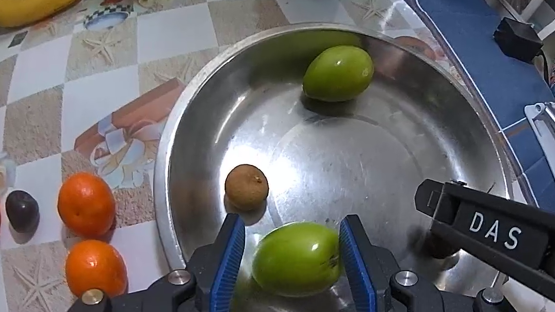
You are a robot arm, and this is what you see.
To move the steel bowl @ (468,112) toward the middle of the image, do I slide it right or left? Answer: Left.
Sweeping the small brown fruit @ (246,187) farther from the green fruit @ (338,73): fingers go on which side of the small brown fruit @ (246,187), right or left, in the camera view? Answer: Right.
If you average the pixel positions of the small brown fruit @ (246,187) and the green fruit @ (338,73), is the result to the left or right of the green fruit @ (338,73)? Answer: Left.
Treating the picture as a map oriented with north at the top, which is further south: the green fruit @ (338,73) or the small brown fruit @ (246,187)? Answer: The small brown fruit.
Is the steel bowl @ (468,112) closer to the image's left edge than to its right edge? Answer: No.
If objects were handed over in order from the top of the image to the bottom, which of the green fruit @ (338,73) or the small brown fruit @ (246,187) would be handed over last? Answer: The small brown fruit.
